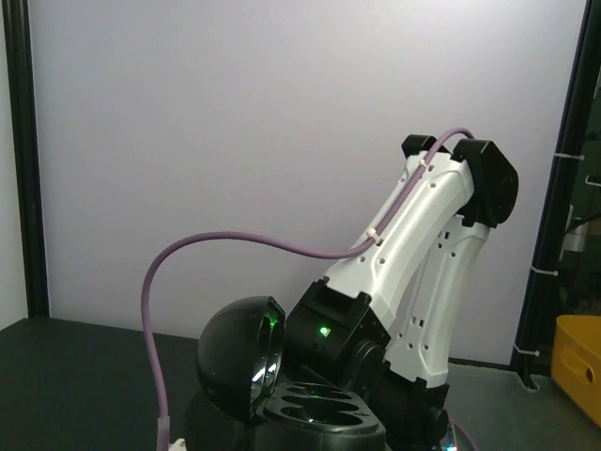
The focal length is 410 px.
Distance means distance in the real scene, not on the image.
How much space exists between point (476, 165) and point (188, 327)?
69.3cm

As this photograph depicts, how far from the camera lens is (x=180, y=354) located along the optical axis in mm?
760

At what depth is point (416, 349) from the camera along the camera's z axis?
1.494ft

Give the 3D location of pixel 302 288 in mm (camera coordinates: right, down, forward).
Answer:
(5, 127, 822)

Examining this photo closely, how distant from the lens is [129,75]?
78.9 cm

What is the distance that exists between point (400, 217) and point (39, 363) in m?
0.68

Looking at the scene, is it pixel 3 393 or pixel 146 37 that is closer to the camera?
pixel 3 393

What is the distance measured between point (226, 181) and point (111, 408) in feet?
1.41

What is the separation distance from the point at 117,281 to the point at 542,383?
0.87m

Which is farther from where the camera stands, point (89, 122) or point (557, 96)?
point (89, 122)

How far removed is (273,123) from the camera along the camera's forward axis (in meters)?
0.77

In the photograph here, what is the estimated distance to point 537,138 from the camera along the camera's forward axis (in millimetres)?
701

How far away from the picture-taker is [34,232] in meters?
0.86

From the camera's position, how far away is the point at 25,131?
81.7 cm

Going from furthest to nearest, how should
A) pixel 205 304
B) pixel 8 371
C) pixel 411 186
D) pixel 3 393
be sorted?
pixel 205 304
pixel 8 371
pixel 3 393
pixel 411 186

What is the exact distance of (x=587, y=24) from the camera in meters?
0.64

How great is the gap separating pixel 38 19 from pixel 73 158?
26.7cm

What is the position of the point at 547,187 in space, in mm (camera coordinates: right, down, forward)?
(440, -68, 714)

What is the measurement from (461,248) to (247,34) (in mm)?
547

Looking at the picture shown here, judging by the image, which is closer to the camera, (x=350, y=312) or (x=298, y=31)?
(x=350, y=312)

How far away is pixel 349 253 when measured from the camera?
36.8cm

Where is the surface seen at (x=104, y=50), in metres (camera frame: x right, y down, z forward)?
(-0.373, -0.334, 0.785)

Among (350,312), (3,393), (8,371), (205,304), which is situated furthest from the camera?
(205,304)
